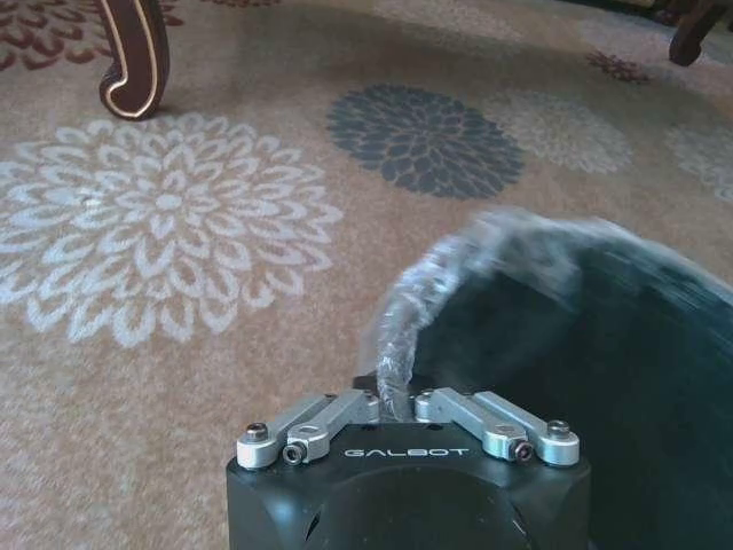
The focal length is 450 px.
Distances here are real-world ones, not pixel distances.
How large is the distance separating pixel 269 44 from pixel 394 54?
0.29 meters

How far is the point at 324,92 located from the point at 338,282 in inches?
19.22

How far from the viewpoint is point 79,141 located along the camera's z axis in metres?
0.64

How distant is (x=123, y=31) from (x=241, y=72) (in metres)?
0.28

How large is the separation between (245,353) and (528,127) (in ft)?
2.56

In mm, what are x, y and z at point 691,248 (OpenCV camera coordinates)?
(558, -57, 778)

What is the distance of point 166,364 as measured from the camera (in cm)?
44.5

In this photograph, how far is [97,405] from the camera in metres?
0.41

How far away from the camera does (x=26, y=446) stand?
0.37 meters

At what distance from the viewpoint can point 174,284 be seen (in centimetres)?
51.0

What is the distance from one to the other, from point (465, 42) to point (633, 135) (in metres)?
0.50

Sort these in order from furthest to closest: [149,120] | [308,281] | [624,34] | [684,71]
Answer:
[624,34]
[684,71]
[149,120]
[308,281]

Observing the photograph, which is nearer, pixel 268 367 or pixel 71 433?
pixel 71 433

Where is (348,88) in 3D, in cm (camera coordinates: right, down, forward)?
(-4.1, -38.5, 90.5)

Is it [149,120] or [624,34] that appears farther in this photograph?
[624,34]

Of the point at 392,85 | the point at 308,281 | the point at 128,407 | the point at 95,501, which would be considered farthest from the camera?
the point at 392,85

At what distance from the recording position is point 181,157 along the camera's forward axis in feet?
2.17

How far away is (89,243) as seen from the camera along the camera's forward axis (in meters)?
0.52

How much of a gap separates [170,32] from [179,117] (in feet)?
1.05

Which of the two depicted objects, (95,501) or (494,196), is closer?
(95,501)

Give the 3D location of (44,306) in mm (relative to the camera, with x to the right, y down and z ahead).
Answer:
(-333, 26, 459)

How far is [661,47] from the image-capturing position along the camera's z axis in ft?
5.27

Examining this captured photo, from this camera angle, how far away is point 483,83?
41.94 inches
